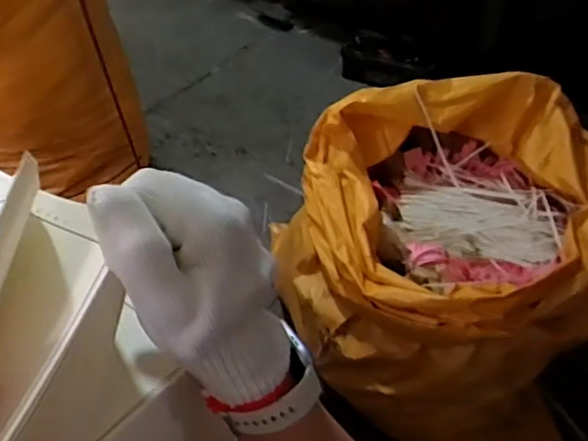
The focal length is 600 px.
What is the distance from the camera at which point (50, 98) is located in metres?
1.670

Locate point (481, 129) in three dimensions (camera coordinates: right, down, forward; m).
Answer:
(0.422, -0.201, 1.397)

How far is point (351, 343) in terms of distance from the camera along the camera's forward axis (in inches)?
50.07

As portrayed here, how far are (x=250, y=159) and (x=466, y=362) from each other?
1193 mm

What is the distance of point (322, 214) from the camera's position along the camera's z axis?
4.156 feet

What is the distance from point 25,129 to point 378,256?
1085 mm

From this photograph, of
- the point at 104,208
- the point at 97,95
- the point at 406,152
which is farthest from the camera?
the point at 97,95

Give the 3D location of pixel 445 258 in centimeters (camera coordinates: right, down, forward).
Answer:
(30.3, 7.7, 121.6)

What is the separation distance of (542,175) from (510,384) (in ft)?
1.461

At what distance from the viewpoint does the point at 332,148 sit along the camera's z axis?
1341 mm

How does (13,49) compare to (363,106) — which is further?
(13,49)

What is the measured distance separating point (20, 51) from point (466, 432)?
1.432 m

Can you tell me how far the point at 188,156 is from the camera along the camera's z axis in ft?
7.091

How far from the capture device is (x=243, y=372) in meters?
0.286

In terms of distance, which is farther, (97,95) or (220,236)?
(97,95)

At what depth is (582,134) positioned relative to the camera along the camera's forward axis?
123.4 cm

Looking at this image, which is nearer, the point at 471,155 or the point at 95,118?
the point at 471,155

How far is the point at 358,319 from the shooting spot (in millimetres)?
1260

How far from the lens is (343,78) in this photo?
2.412 metres

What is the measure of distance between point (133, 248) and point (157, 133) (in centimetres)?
222.0

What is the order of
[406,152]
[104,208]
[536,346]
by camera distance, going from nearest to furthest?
1. [104,208]
2. [536,346]
3. [406,152]

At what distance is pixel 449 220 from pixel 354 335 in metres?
0.327

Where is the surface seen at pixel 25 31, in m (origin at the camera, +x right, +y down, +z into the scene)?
(-0.673, -0.471, 1.535)
